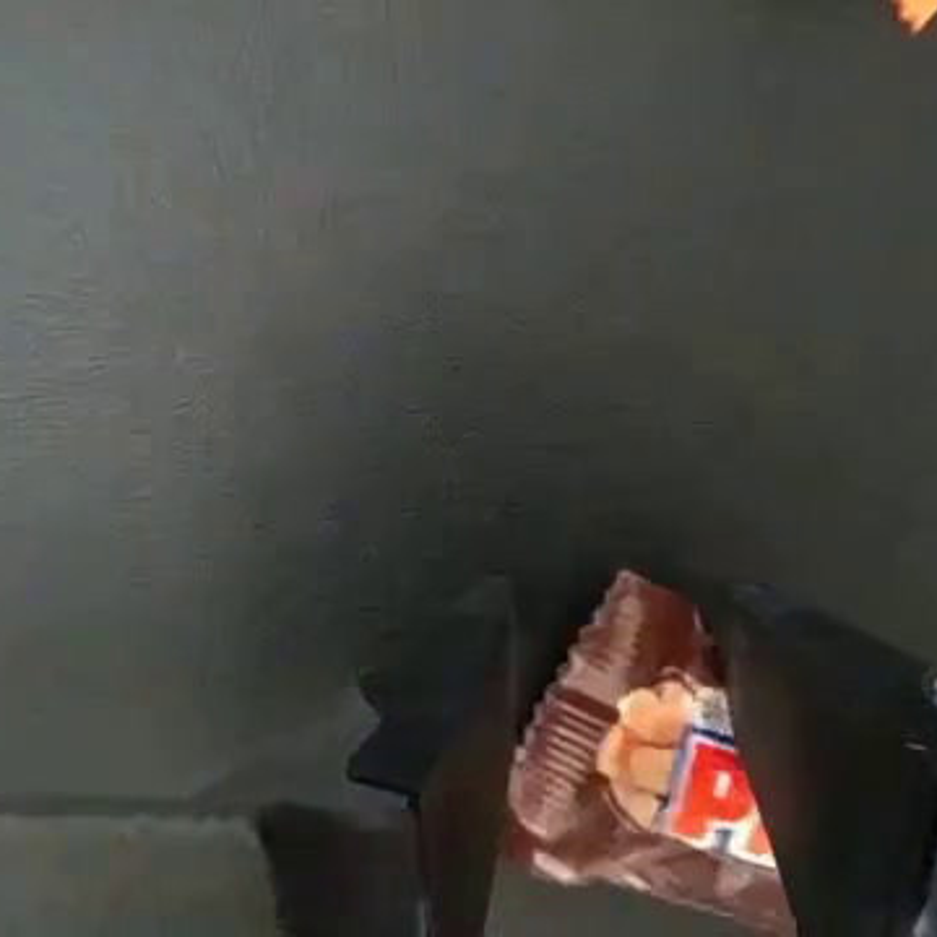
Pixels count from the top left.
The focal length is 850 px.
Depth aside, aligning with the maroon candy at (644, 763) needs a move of 0.1 in to the right and 0.4 in down.
